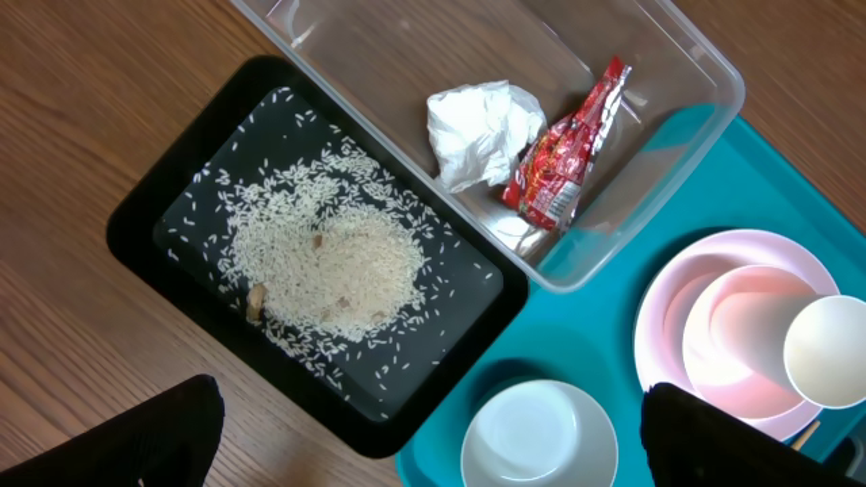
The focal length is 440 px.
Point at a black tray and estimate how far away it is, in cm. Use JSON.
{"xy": [374, 420], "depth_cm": 36.7}
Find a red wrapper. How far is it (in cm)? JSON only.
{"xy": [543, 190], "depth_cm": 34.5}
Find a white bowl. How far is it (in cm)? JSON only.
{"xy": [539, 441], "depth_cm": 37.1}
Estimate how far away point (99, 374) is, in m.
0.35
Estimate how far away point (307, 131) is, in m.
0.35
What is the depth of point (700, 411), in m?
0.08
